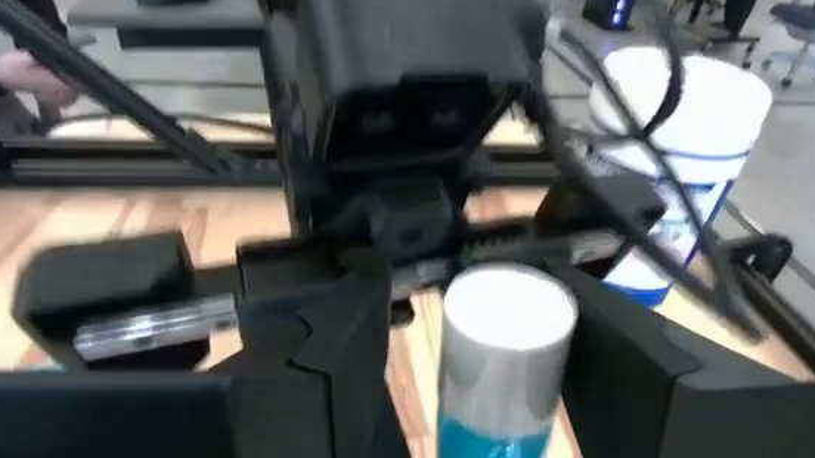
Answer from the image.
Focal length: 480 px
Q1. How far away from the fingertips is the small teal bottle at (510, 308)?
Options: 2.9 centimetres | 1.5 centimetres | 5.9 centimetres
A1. 2.9 centimetres

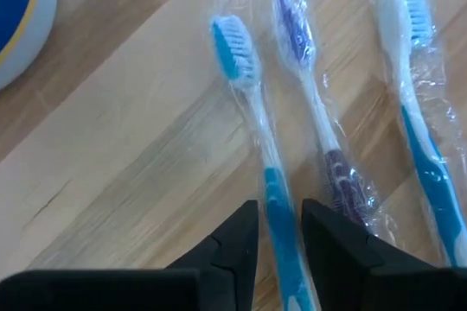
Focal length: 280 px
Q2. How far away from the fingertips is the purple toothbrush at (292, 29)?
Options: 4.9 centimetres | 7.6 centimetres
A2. 7.6 centimetres

